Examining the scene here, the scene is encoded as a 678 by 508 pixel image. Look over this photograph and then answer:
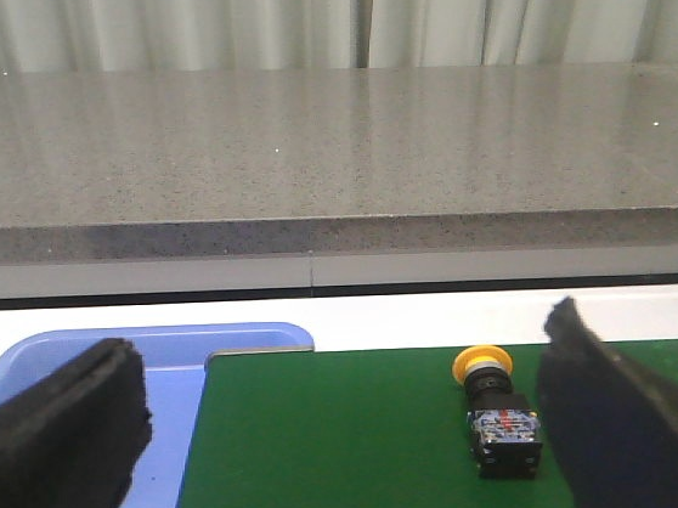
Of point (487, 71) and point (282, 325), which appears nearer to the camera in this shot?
point (282, 325)

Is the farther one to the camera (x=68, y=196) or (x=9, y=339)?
(x=68, y=196)

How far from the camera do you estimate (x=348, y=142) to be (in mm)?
781

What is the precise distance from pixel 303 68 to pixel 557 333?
3.738ft

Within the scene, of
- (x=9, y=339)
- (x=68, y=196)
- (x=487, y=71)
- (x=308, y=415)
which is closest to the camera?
(x=308, y=415)

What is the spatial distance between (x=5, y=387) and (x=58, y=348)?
5.2 cm

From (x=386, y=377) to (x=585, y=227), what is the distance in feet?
0.960

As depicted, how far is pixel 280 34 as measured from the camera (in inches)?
44.75

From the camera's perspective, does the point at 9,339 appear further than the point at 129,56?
No

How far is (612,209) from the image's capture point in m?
0.583

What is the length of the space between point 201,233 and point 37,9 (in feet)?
2.540

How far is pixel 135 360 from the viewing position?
0.327ft

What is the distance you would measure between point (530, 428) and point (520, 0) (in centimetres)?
97.9

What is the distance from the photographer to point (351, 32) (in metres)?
1.135

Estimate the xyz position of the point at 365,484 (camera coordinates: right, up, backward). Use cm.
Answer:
(1.5, -13.2, -34.8)

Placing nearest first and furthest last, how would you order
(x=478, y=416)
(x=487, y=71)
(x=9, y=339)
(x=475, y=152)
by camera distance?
(x=478, y=416) → (x=9, y=339) → (x=475, y=152) → (x=487, y=71)

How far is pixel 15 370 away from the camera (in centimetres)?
50.3

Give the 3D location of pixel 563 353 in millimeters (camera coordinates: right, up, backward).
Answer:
(36, -16, -98)

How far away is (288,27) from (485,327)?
0.790m

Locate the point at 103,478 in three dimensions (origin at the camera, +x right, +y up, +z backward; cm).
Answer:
(-3.5, -3.4, -9.2)

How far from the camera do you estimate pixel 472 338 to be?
1.866 feet

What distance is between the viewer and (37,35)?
1.104 m

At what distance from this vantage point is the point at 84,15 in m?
1.110
